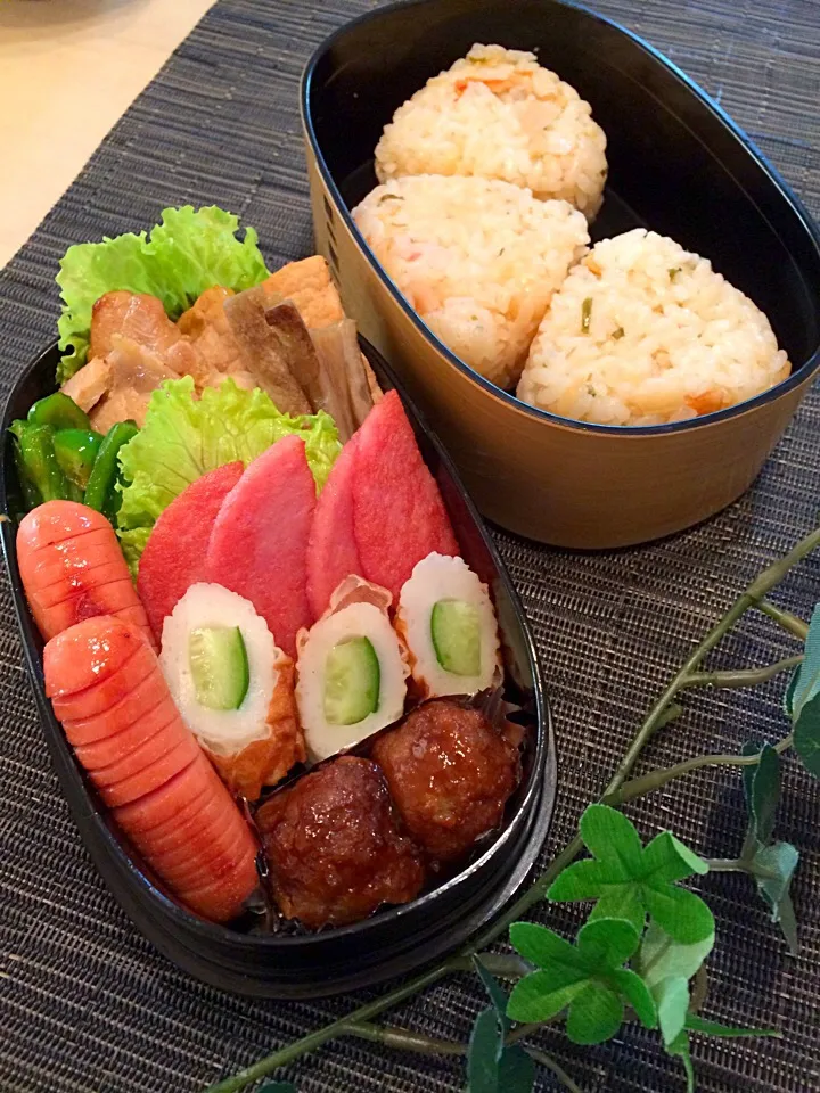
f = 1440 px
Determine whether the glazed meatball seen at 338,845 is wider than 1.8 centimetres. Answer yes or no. yes
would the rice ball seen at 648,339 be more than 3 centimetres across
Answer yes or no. yes
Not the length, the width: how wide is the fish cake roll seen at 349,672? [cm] 2.3 centimetres
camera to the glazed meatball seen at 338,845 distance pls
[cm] 28.1 centimetres
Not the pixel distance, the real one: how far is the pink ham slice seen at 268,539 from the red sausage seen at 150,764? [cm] 5.6 centimetres
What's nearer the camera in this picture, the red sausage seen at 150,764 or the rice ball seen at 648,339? the red sausage
